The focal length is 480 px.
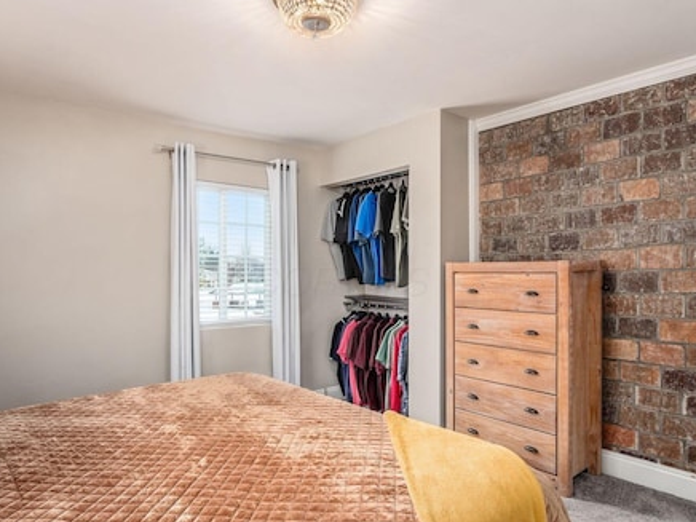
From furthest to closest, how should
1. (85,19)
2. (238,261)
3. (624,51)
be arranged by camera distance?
(238,261) > (624,51) > (85,19)

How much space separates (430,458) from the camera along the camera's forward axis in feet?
4.66

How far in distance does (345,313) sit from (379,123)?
1802 mm

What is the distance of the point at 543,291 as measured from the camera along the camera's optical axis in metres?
2.73

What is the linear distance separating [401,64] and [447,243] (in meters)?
1.32

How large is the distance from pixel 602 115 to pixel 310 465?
276 cm

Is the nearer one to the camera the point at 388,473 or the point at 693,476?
the point at 388,473

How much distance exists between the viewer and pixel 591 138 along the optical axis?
3.08m

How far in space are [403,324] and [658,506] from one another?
1982 millimetres

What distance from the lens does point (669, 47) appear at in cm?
254

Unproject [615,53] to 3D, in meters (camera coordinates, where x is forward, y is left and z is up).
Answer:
(2.61, -1.40, 1.08)

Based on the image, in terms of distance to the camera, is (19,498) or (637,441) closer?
(19,498)

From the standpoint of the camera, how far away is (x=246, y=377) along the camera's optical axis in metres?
2.59

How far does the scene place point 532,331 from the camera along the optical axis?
278cm

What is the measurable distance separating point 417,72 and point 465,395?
2023 mm

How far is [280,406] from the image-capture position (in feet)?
6.76

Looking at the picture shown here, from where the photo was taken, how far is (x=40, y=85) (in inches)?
113

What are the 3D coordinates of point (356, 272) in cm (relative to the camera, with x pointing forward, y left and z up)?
(433, -7, -11)

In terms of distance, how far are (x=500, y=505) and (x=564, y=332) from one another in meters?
1.64

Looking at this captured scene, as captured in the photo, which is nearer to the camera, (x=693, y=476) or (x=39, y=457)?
(x=39, y=457)

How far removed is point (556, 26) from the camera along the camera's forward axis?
2.32m

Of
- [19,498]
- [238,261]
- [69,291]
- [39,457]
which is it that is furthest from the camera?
[238,261]

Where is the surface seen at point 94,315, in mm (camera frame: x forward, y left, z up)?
(3211, 1760, -381)
